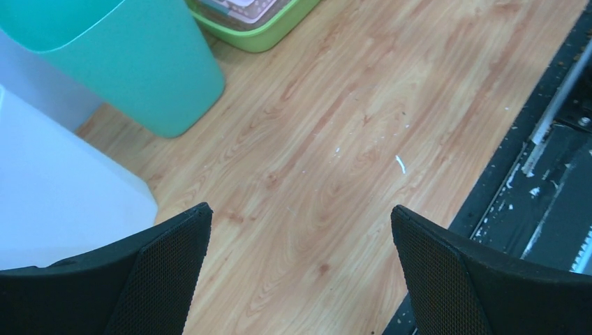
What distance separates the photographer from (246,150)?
551mm

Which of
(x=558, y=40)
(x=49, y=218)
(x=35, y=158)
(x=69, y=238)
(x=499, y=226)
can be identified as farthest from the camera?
(x=558, y=40)

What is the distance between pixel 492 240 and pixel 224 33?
0.572 metres

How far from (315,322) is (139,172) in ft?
1.370

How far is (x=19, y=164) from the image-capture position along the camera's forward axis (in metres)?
0.287

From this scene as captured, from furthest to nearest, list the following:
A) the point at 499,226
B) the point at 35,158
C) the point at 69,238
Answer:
the point at 499,226 → the point at 69,238 → the point at 35,158

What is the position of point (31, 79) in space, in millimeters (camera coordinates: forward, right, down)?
(530, -481, -163)

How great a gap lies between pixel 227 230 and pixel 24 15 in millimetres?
448

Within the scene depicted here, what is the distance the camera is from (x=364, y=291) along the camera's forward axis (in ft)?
1.432

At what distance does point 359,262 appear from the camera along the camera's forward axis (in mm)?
452

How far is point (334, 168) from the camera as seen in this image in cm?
51.1

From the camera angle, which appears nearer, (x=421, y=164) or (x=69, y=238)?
(x=69, y=238)

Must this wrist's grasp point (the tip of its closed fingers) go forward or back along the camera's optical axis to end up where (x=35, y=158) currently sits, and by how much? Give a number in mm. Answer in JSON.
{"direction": "forward", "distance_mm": 156}

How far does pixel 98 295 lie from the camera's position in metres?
0.067

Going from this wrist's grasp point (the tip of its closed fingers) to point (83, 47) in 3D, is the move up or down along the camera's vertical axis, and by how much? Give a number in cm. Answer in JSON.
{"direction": "up", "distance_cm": 16.5}

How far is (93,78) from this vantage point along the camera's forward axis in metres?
0.397

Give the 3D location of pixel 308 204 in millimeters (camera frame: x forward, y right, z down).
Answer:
(496, 12, 56)

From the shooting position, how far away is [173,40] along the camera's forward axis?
0.440 meters

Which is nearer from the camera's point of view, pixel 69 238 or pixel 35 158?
pixel 35 158

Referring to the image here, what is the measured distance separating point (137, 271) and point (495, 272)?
3.57 inches

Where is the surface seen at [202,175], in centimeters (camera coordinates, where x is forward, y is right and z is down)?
(54.7, -18.0, 0.9)

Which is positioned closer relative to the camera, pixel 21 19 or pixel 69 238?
pixel 69 238

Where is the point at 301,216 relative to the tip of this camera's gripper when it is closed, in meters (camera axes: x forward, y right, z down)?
(0.342, 0.002, 0.055)

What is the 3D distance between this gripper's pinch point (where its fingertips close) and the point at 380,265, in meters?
0.341

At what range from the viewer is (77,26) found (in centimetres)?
50.6

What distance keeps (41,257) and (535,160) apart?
686mm

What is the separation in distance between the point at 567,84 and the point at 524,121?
3.95 inches
